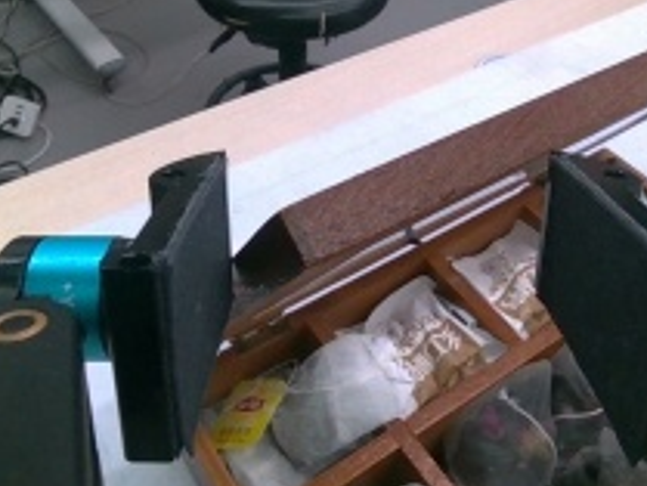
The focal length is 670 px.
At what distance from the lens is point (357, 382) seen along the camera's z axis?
257mm

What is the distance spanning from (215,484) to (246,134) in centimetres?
26.6

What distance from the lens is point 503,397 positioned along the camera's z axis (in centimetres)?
26.1

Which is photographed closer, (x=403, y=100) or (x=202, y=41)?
(x=403, y=100)

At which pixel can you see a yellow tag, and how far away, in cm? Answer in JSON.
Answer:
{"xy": [249, 413], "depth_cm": 26.0}

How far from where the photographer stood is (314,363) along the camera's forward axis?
26.4cm

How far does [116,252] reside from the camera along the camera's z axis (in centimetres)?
8.1

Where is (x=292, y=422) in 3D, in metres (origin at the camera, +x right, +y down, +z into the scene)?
(-0.012, 0.067, 0.256)

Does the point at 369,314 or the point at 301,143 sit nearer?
the point at 369,314

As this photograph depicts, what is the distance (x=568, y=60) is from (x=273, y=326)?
0.350 metres

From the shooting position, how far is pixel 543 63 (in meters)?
0.494

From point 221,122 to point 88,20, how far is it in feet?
4.200

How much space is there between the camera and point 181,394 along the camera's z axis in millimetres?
83

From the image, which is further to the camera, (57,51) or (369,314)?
(57,51)

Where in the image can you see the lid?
[540,128]

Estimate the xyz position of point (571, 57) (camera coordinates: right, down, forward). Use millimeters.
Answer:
(188, -141, 500)

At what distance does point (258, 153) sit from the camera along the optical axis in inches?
17.24

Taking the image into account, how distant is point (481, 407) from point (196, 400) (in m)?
0.192

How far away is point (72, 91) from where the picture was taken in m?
1.510
